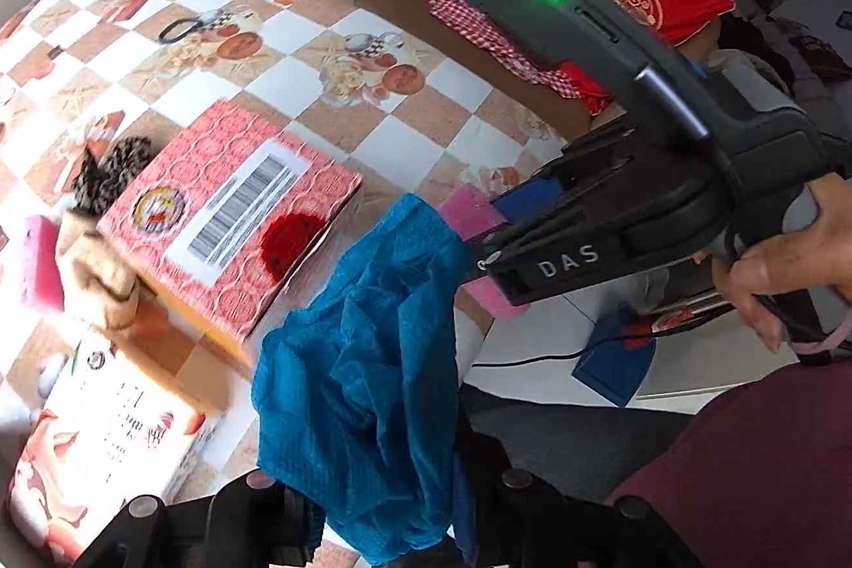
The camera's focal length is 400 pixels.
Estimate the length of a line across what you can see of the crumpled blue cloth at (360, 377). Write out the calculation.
Real size ≈ 4.9 cm
Endpoints: (256, 370), (457, 384)
Size in the image = √((457 - 256)² + (384 - 370)²) = 201 px
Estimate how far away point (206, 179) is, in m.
0.13
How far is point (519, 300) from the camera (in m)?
0.13
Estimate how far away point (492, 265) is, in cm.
12.8
